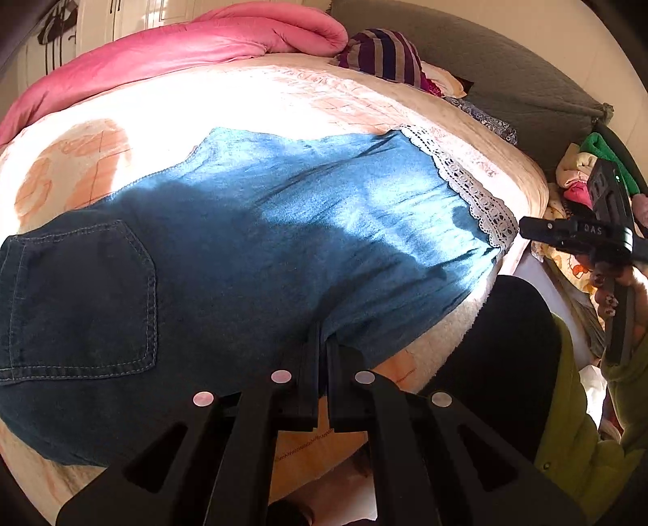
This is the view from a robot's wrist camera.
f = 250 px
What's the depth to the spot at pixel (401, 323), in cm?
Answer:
15.8
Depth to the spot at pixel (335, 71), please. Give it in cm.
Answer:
66.4
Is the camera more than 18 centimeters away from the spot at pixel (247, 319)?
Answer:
no
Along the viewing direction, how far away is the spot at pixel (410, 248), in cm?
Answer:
18.1
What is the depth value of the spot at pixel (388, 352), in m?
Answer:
0.148
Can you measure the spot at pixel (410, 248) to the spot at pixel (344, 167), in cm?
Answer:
10.0
